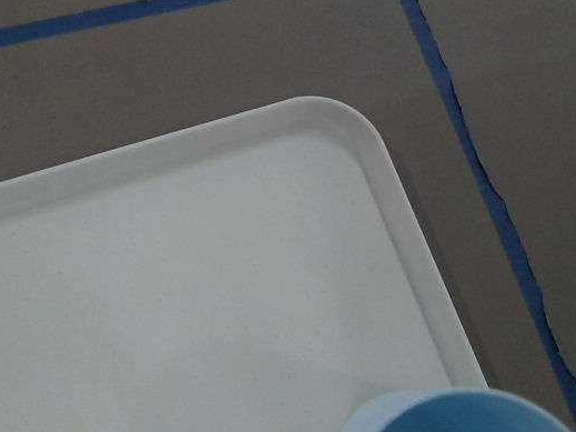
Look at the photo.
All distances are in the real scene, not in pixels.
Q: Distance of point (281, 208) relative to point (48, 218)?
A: 10.3 cm
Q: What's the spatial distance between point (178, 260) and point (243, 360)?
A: 5.3 cm
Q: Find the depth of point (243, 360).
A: 22.1 cm
